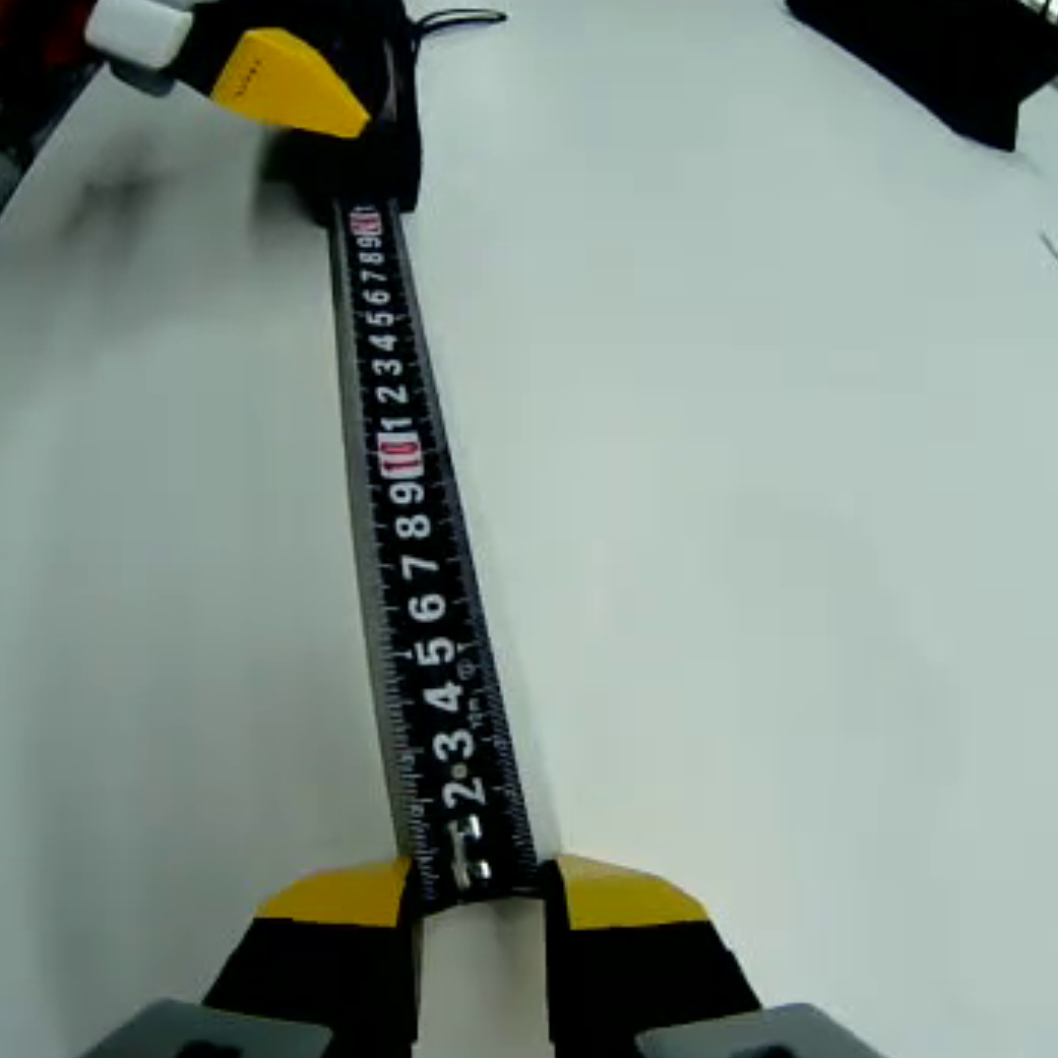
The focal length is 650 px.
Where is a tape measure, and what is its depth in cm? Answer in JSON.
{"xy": [434, 678], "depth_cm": 13.3}
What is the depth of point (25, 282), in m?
0.219
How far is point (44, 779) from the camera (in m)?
0.135
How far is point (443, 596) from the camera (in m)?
0.142
